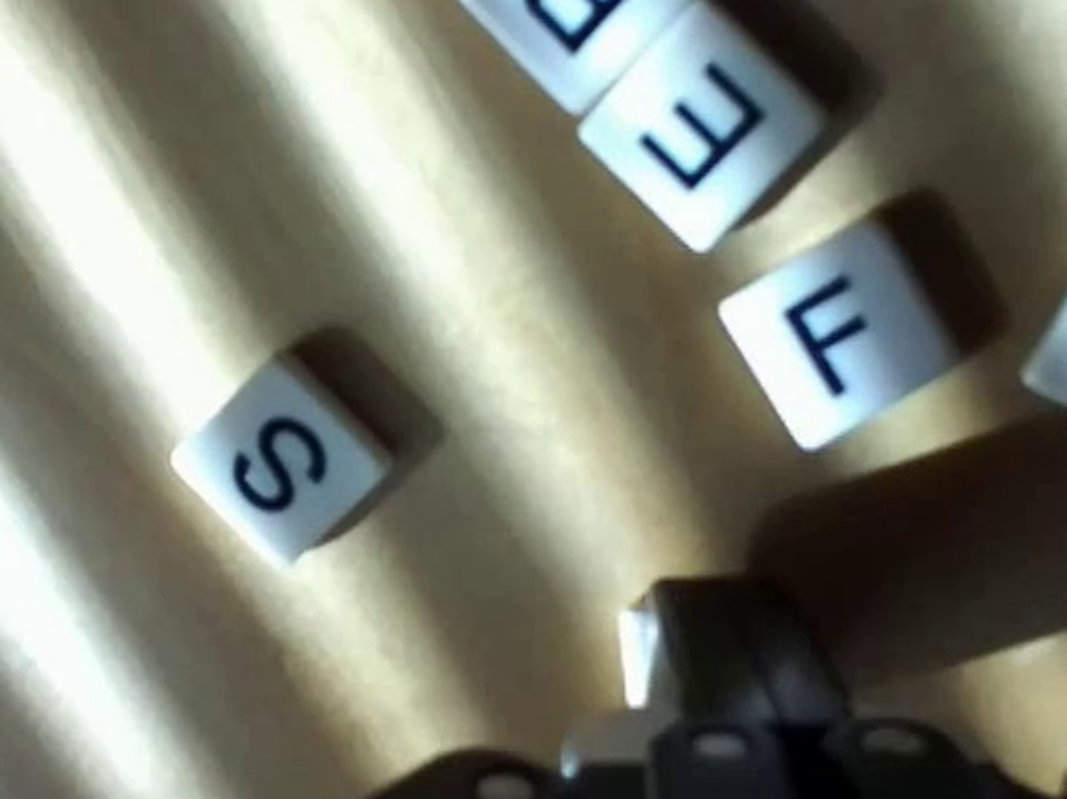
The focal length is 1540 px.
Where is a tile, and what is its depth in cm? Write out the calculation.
Pixel: (705, 122)
Edge pixels: (635, 195), (772, 59)
Apparent size = sqrt((772 - 635)^2 + (195 - 59)^2) = 193 px
Physical size ≈ 1.9 cm
Distance = focal length * physical size / apparent size = 1540 * 1.9 / 193 = 15.2 cm
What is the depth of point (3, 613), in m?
0.188
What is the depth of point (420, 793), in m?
0.121
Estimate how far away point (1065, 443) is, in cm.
16.4
